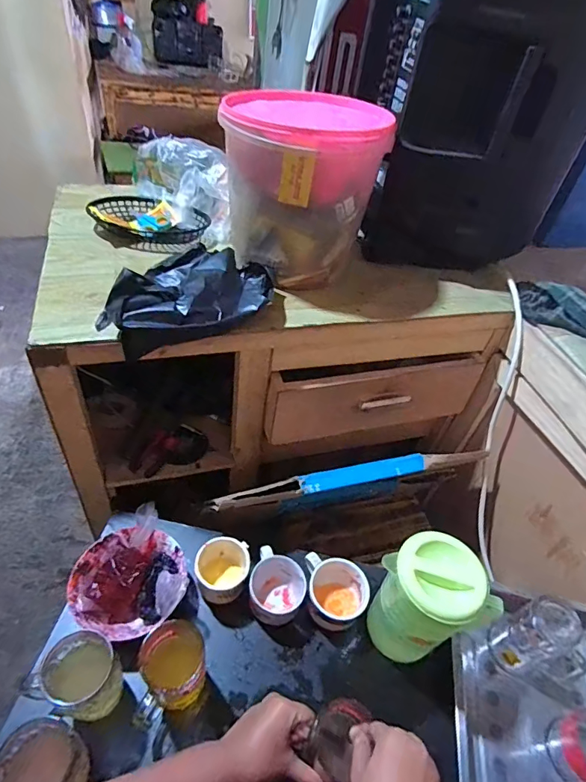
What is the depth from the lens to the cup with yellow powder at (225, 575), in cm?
67.6
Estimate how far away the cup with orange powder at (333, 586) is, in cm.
68.0
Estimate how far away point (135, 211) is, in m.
0.832
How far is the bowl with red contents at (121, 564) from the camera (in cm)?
64.2
